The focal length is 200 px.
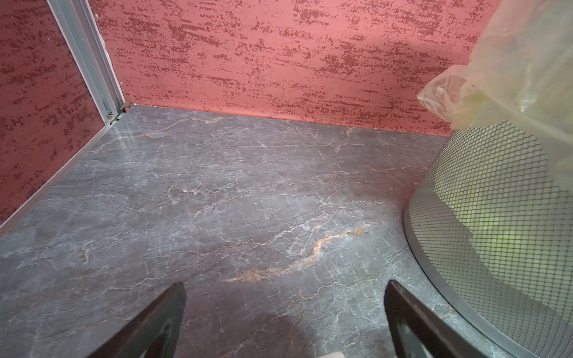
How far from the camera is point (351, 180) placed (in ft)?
1.03

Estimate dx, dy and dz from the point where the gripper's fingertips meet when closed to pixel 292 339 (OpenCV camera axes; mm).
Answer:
(7, 74, 69)

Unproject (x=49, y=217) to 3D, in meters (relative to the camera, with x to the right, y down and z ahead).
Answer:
(-0.242, 0.039, 0.205)

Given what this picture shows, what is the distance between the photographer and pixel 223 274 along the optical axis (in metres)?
0.19

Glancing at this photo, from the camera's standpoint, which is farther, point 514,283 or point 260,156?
point 260,156

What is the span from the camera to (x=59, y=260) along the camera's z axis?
18.0 centimetres

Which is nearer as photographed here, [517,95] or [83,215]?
[517,95]

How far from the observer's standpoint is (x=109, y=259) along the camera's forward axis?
18.7 centimetres

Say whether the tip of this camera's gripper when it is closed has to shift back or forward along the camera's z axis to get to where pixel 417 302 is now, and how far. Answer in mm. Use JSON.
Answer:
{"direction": "back", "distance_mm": 18}

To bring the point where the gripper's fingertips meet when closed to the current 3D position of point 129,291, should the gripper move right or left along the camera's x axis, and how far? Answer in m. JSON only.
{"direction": "left", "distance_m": 0.132}

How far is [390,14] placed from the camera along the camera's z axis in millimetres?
339

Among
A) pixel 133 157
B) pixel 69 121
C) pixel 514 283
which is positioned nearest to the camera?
pixel 514 283

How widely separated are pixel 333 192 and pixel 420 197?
0.10 metres

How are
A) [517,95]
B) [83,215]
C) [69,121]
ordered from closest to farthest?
[517,95] < [83,215] < [69,121]

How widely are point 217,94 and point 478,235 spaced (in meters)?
0.44

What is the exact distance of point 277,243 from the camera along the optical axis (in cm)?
22.2

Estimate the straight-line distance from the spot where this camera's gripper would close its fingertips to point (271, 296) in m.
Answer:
0.10

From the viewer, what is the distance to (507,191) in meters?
0.15

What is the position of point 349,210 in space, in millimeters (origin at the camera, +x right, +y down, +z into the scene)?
(88, 42, 271)

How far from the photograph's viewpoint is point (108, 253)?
0.19 metres

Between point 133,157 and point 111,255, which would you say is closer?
point 111,255

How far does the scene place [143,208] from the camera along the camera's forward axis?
0.23 metres

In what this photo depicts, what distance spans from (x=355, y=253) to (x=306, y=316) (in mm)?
86

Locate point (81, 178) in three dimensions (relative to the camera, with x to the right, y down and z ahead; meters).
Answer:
(-0.248, 0.001, 0.244)

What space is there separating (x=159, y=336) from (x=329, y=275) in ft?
0.54

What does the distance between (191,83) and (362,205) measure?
37.5 centimetres

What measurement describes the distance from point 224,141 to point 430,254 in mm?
314
